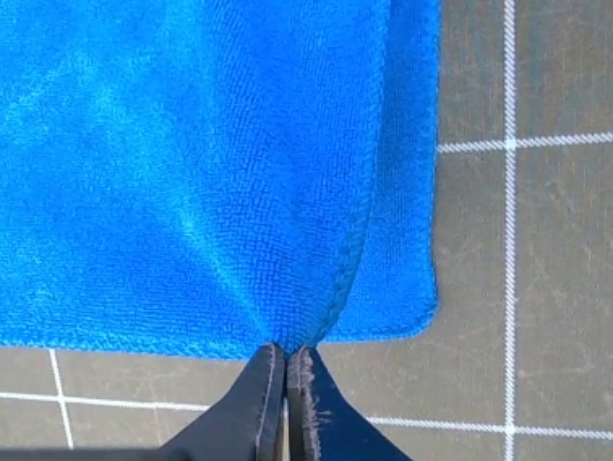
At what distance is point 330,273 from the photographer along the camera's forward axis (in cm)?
16.0

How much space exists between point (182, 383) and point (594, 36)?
212 millimetres

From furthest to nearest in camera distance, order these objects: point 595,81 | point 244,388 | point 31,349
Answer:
point 31,349 > point 595,81 > point 244,388

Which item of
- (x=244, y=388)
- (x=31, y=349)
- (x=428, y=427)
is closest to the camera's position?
(x=244, y=388)

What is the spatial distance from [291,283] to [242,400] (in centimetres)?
6.0

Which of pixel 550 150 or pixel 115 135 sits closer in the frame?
pixel 115 135

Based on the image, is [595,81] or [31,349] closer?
[595,81]

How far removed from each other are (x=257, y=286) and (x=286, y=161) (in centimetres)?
3.3

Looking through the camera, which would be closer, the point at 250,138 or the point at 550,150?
the point at 250,138

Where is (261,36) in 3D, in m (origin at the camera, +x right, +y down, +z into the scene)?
(-0.012, -0.052, 0.178)

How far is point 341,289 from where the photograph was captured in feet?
0.526

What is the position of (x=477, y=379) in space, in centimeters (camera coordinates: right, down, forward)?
(6.6, 5.7, 24.2)

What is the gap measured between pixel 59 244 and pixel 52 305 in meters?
0.019

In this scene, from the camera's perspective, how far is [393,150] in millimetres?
209

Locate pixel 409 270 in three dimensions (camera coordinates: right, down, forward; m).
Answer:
(0.037, 0.015, 0.229)

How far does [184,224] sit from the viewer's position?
17.6cm

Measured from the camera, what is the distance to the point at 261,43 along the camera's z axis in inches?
6.98

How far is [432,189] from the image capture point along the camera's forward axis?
225mm

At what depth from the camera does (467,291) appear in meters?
0.237

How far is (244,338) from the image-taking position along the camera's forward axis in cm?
17.1

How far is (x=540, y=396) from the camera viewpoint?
9.27 inches

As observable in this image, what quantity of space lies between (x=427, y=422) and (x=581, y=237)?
0.093 meters

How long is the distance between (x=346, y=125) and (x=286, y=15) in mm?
37
